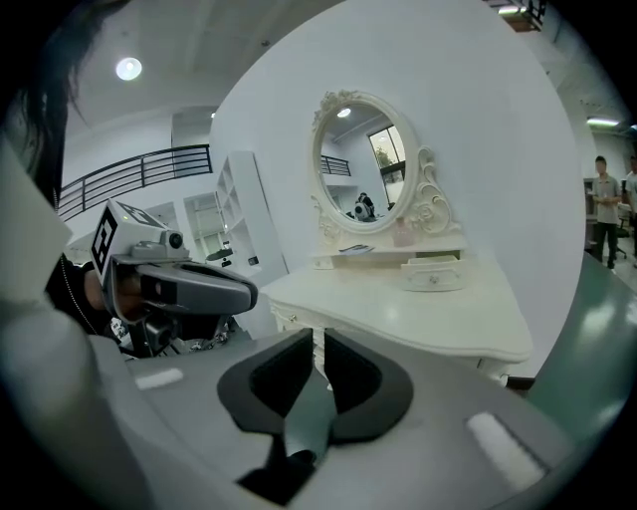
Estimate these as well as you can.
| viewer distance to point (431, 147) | 0.38 metres |
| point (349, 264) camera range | 0.76 metres |
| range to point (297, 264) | 1.30 metres |
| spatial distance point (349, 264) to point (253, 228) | 0.95 metres |
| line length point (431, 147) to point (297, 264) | 1.18 metres |
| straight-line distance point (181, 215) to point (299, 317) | 3.30 metres |
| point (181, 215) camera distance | 2.30 metres |
